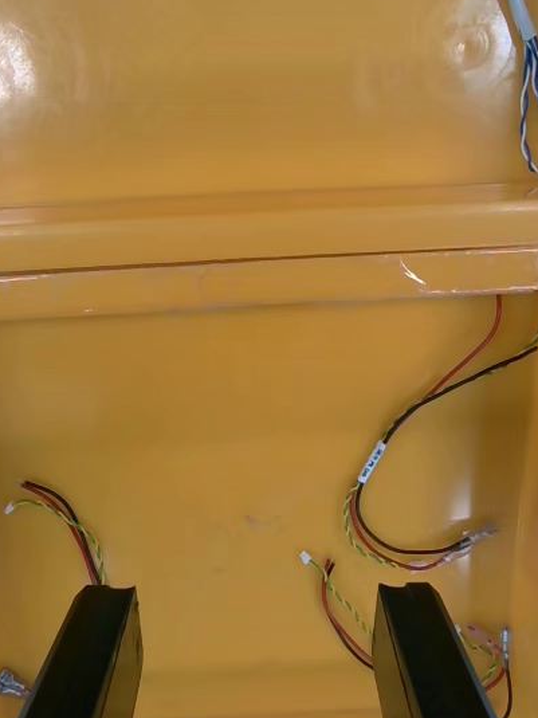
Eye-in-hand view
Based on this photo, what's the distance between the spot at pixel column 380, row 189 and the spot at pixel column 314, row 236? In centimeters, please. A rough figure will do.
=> About 7 cm
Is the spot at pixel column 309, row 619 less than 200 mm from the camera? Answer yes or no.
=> No
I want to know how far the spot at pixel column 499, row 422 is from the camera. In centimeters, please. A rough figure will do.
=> About 27 cm
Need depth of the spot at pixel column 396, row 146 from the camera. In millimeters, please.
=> About 226 mm
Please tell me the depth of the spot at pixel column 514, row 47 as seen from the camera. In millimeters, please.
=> About 215 mm
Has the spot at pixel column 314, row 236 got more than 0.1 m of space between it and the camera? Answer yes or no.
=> Yes
